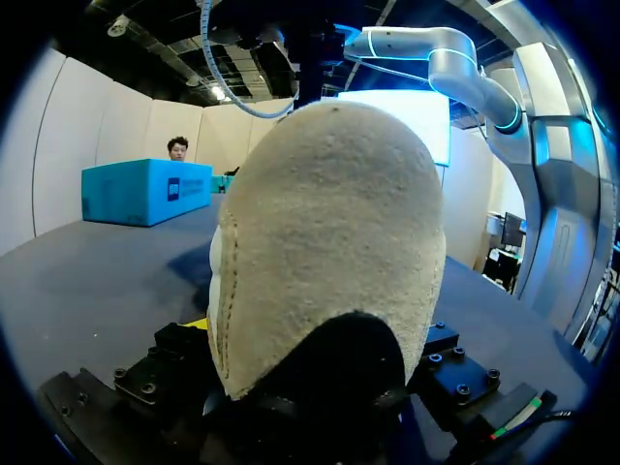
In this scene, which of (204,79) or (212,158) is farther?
(204,79)

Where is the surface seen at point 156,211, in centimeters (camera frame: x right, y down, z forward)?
(-32.4, -5.4, 34.8)

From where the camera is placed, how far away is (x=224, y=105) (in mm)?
2195

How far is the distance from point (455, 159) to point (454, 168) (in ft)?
0.378

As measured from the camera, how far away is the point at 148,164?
0.957 feet

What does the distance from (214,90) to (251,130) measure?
9.999 feet

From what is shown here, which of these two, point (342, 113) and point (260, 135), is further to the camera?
point (260, 135)

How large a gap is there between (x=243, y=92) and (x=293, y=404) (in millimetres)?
5911

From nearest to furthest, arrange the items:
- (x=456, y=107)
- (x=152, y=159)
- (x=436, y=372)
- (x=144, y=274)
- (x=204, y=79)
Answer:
(x=436, y=372) → (x=144, y=274) → (x=152, y=159) → (x=456, y=107) → (x=204, y=79)

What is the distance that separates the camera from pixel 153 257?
0.696 ft

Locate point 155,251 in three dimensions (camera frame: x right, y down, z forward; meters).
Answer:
(-0.216, 0.020, 0.231)

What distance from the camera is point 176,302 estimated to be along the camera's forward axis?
0.143 m

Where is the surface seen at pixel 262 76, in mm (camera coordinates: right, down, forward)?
(-1036, -3619, 3472)

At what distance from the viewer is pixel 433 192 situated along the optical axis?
55mm

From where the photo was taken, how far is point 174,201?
0.424 m

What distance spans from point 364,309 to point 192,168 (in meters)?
0.596

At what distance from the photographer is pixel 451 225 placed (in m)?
2.067

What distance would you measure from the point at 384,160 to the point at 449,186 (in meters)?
2.609

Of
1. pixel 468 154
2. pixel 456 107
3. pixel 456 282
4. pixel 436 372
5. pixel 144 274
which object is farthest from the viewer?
pixel 456 107

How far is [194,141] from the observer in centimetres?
229.7

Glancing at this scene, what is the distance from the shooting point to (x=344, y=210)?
5.0 centimetres

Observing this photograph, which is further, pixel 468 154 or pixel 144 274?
pixel 468 154

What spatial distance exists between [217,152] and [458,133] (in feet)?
10.203
